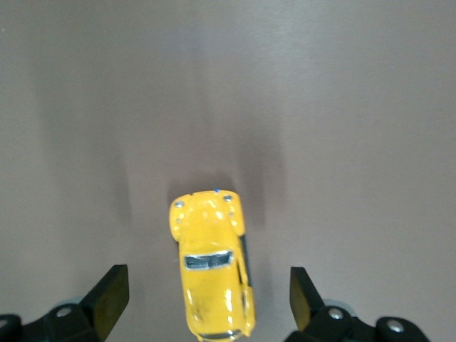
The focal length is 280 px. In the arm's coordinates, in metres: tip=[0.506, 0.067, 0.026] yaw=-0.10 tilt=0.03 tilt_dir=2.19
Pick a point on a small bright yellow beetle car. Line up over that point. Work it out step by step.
Small bright yellow beetle car: at (206, 219)
Where the gripper would land: (211, 272)
Offset right in the picture ≈ -0.002 m
Offset up in the picture ≈ 0.032 m
Picture right, in the arm's axes = (cos(yaw), sin(yaw)) = (cos(-0.10), sin(-0.10)) = (0.995, -0.100)
Picture up, in the arm's axes = (-sin(yaw), cos(yaw)) = (0.100, 0.995)
Move = offset right × picture right + offset up × picture up = -0.002 × (0.995, -0.100) + 0.032 × (0.100, 0.995) = (0.001, 0.032) m
Goal = tip + move = (0.506, 0.067) + (0.001, 0.032) = (0.507, 0.099) m
Distance to move = √(0.001² + 0.032²) = 0.032 m
Lined up before moving (within 0.02 m)? 0.032 ≥ 0.02, so no
